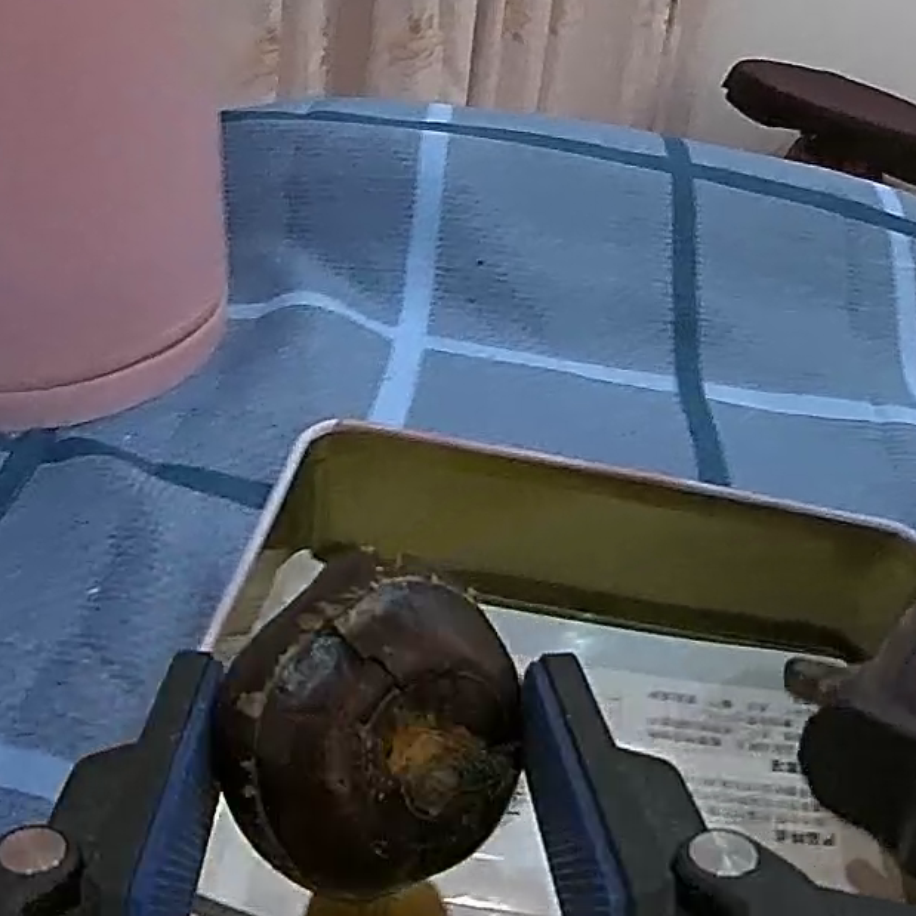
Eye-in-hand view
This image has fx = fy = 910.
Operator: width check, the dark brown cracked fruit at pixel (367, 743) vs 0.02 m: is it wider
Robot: yes
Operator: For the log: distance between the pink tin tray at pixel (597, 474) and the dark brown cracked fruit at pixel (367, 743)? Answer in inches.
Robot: It comes to 4.3 in.
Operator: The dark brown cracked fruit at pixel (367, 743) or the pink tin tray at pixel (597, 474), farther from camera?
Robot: The pink tin tray is more distant.
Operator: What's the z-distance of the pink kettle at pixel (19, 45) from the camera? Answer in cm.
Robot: The camera is 20.9 cm from the pink kettle at pixel (19, 45).
